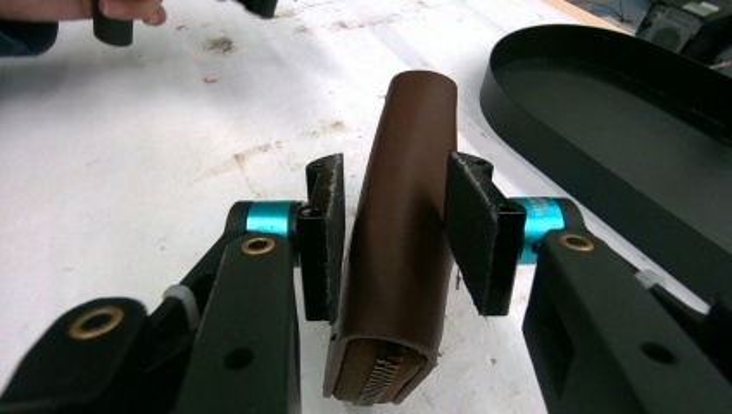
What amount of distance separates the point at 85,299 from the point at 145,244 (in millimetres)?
35

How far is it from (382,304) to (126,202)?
0.178 metres

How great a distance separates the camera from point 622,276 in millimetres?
63

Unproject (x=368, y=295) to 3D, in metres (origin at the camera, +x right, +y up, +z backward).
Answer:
(0.001, -0.023, -0.097)

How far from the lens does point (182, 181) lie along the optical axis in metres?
0.218

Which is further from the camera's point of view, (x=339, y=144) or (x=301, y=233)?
(x=339, y=144)

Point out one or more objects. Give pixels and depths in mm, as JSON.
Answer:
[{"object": "brown zip pouch", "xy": [399, 233], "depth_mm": 104}]

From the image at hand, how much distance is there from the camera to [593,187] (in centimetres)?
20.8

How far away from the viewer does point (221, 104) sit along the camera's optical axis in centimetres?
26.8

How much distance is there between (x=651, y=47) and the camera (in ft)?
0.927

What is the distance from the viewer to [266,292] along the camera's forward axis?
0.201ft

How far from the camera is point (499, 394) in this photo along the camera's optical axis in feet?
0.493

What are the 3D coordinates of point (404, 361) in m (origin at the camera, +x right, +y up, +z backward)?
(0.010, -0.039, -0.095)

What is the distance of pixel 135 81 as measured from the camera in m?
0.281

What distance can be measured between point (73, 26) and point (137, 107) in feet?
0.506

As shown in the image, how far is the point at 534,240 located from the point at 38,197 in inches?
9.87

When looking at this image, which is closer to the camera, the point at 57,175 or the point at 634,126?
the point at 57,175

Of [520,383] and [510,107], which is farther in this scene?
[510,107]
